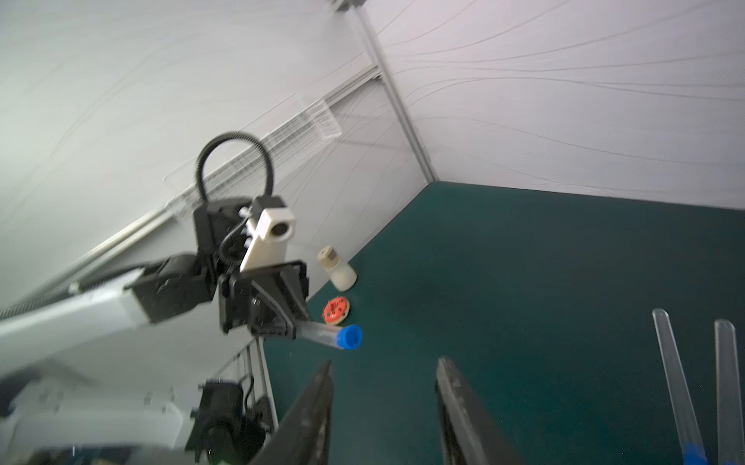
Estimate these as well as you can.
Q1. How far past the fingertips, in the pointing direction, is the blue stopper near (350, 334)?
A1. about 86 mm

Q2. Which way must you shift to be aligned with the blue stopper near (350, 334): left or right?
A2. left

